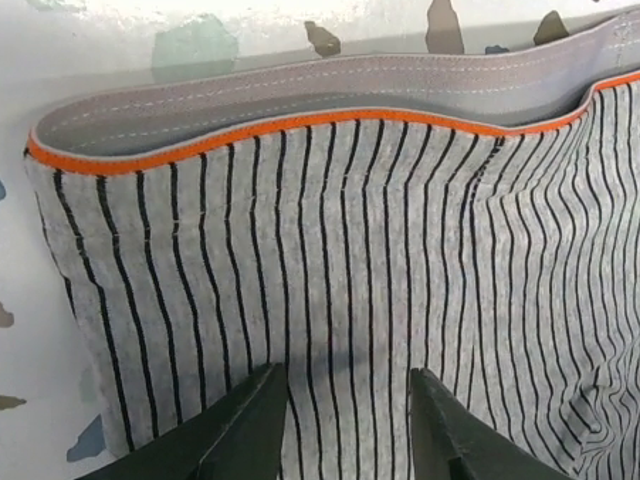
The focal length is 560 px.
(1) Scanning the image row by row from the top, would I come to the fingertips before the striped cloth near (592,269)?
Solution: No.
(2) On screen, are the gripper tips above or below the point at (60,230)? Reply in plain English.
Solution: The gripper tips appear below the point at (60,230) in the shot.
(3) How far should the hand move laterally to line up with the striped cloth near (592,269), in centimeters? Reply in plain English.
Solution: The left-right offset of the striped cloth near (592,269) with respect to the end effector is 8.9 centimeters to the right.
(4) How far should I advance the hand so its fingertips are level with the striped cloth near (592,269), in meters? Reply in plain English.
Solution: The remaining forward travel before the fingers are even with the striped cloth near (592,269) is 0.060 meters.
